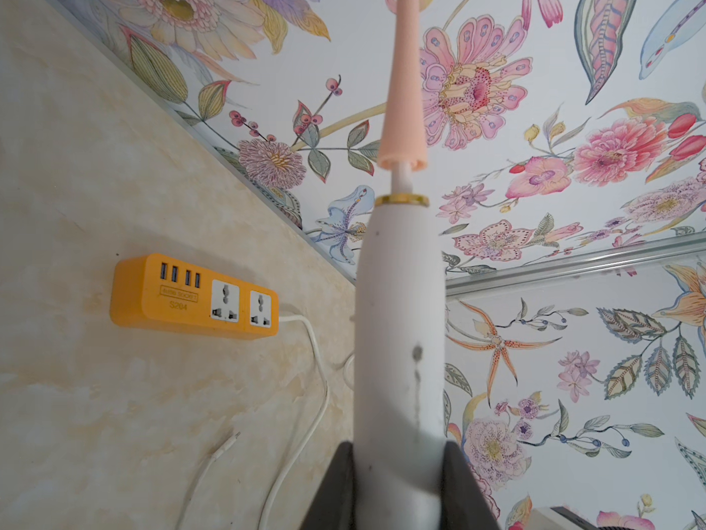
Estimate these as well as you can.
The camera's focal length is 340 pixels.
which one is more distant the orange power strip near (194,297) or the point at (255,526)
The point at (255,526)
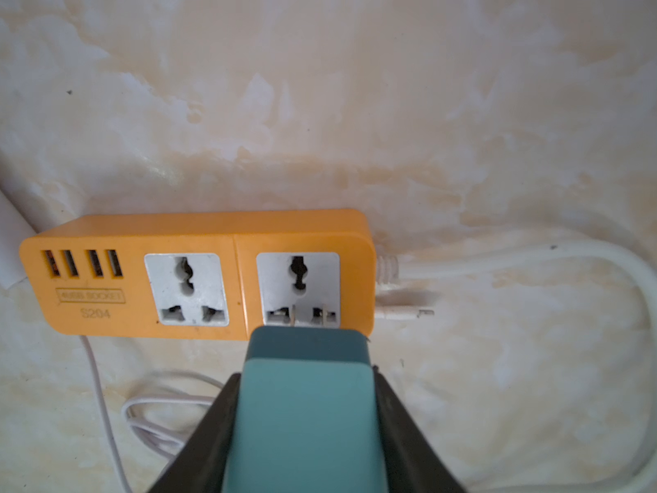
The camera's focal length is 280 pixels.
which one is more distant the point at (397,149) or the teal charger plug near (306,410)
The point at (397,149)
